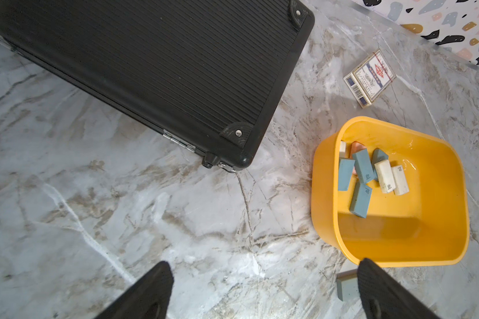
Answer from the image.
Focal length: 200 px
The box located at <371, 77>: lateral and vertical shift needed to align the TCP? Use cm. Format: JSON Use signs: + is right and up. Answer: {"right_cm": 17.4, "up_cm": 5.5}
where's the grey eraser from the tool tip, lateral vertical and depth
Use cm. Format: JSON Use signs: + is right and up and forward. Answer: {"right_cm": 11.2, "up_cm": -17.4, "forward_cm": 10.1}
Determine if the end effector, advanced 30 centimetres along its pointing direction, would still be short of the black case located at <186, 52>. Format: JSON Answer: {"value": false}
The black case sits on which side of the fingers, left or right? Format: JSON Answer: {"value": "left"}
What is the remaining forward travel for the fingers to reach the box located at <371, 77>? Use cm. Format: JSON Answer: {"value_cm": 28.0}
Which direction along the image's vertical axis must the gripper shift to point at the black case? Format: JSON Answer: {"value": "up"}
